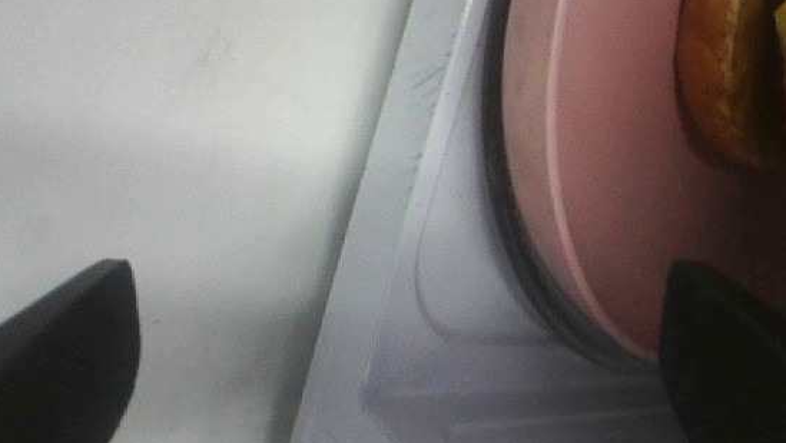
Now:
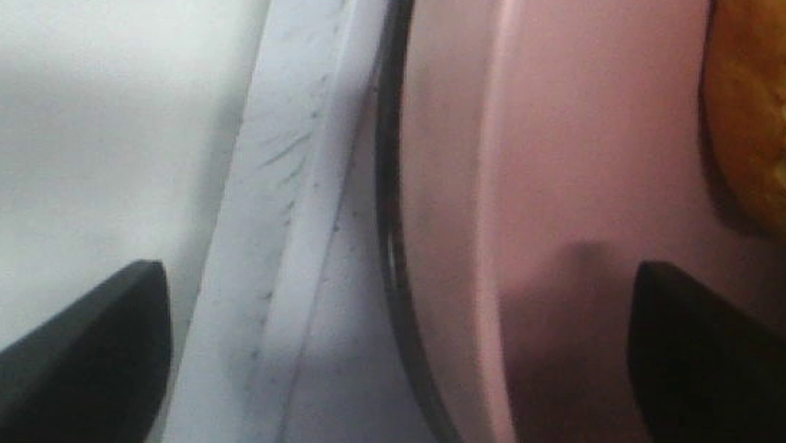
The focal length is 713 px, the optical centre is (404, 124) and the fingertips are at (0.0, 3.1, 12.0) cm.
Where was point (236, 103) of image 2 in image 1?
[390, 52]
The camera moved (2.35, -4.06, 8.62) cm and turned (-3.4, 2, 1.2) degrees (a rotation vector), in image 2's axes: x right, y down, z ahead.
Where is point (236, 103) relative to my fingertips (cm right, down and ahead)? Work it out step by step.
Same point in image 1: (390, 52)
Lens distortion: small
Corrected for the turn = (390, 52) rotated by (3.4, -2, -1.2) degrees = (363, 9)
Disparity in x = 363 - 236 = 127 px
Pixels from centre = 363 - 404 = -41 px
Depth = (focal length * move right - pixels from centre * move ahead) / disparity = (713 * 2.35 - (-41) * 8.62) / 127 = (1675.55 - (-353.42)) / 127 = 2028.97 / 127 = 16.0 cm
Right of the camera = (x - centre x) * depth / focal length = (236 - 404) * 16.0 / 713 = -3.8 cm
Down from the camera = (y - centre y) * depth / focal length = (103 - 124) * 16.0 / 713 = -0.5 cm
From the fingertips = (right, down, depth) - fingertips = (-3.8, -0.5, 16.0) - (0.0, 3.1, 12.0) = (-3.8, -3.6, 4.0) cm
Would the fingertips close on that exact spot? no
